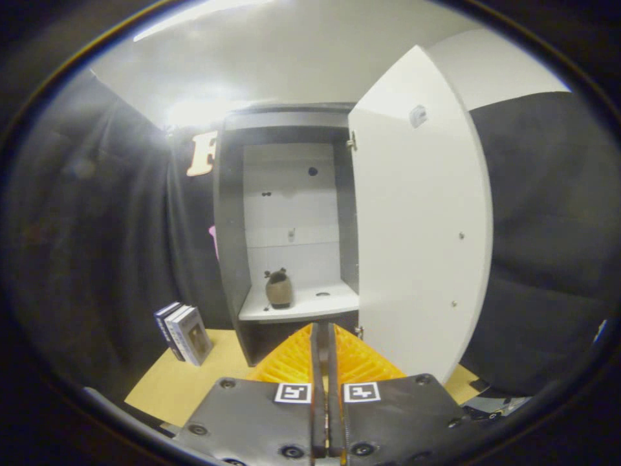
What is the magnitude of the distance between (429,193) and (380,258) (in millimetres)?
194

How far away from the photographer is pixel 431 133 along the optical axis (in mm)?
227

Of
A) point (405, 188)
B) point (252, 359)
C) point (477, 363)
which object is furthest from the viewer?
point (477, 363)

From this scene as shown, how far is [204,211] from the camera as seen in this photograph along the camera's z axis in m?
0.926

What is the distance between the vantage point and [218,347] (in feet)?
2.325

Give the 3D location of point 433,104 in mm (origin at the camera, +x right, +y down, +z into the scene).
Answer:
(165, -209, 203)

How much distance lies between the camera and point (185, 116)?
98.2 centimetres

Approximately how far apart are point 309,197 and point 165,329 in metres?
0.758

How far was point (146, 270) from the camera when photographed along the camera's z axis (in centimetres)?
75.6

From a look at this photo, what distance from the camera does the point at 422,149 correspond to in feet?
0.836

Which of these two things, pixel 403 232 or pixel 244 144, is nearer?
pixel 403 232

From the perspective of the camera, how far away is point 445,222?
0.231 meters

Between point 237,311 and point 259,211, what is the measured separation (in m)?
0.413

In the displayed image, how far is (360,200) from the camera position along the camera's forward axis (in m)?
0.470

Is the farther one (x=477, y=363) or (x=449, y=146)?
(x=477, y=363)

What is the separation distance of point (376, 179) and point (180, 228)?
0.922m

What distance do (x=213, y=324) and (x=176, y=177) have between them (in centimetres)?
88.5

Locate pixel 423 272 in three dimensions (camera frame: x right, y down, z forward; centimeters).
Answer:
(16.6, 6.6, 27.7)

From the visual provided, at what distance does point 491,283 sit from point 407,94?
970 mm

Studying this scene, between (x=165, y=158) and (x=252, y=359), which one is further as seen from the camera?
(x=165, y=158)

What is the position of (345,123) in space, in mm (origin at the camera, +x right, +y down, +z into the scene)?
(92, -357, 523)

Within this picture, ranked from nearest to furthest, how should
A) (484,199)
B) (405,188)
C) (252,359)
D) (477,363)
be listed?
(484,199)
(405,188)
(252,359)
(477,363)

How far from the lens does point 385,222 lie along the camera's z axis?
0.379 m
